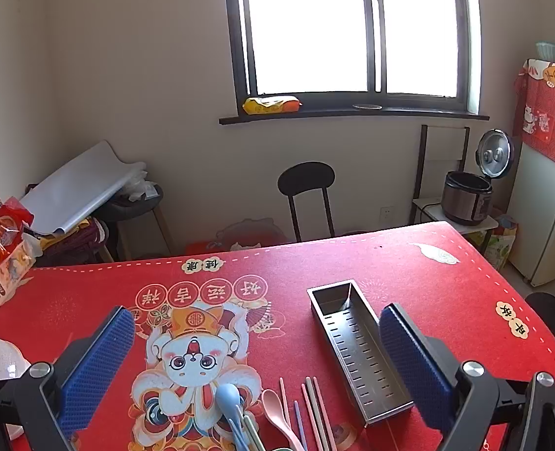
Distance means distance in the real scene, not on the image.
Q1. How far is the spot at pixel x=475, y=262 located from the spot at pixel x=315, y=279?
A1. That's roughly 0.425 m.

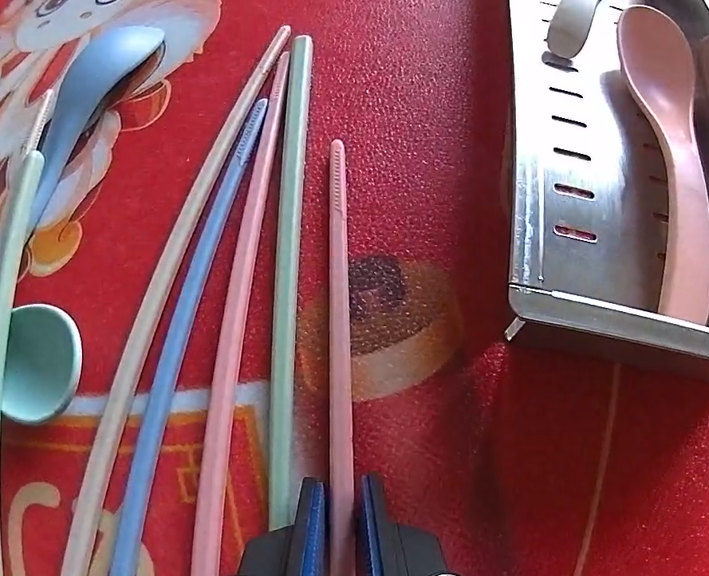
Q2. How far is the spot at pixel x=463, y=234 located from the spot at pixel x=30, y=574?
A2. That's roughly 0.178 m.

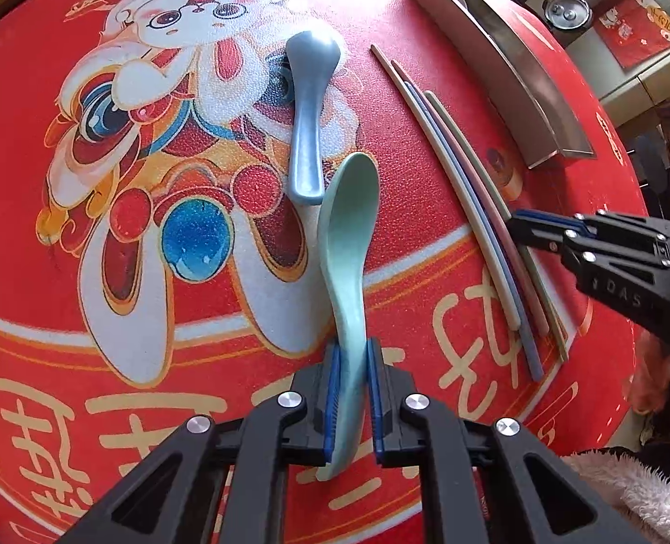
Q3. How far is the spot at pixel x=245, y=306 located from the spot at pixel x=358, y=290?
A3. That's roughly 0.049 m.

